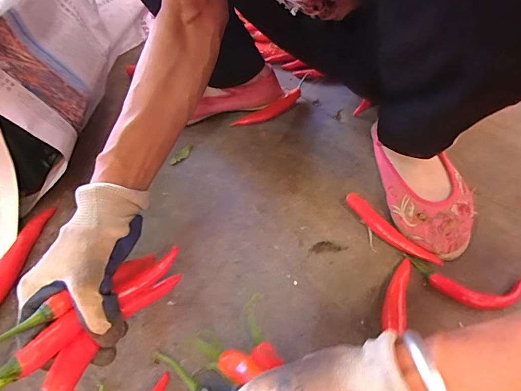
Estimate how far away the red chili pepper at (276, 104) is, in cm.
59.4
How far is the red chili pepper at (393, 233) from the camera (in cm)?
42.0
